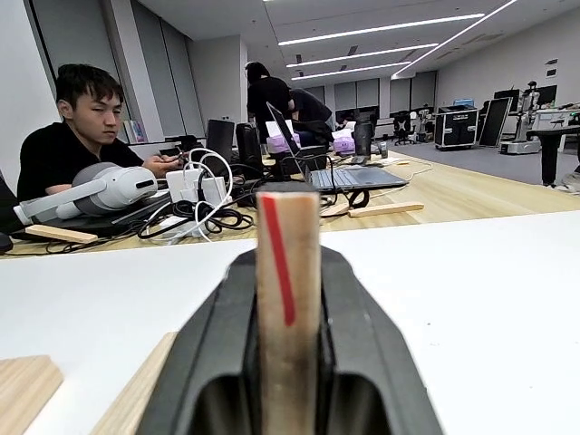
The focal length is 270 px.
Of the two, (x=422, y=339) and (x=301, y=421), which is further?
(x=422, y=339)

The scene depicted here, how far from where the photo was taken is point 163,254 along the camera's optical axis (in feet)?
1.32

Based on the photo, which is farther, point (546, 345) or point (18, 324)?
point (18, 324)

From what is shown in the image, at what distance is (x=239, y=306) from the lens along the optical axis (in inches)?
2.51

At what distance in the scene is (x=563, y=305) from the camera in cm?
20.4

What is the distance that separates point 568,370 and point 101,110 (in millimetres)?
1224

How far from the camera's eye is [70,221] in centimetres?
60.5

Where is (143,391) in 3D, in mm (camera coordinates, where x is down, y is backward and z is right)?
(90, -156, -83)

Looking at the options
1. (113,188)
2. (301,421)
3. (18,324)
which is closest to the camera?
(301,421)

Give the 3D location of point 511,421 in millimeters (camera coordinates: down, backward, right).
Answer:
(93, -133, 109)

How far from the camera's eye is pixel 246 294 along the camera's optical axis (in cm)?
6.7

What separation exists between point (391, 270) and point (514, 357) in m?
0.12

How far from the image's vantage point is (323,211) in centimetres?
51.8

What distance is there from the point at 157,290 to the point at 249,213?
0.31m

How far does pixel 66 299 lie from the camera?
0.30 m

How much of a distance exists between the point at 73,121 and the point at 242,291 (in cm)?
119.1

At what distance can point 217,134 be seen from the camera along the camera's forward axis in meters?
0.97

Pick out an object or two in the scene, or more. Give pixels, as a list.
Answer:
- leg [299, 298]
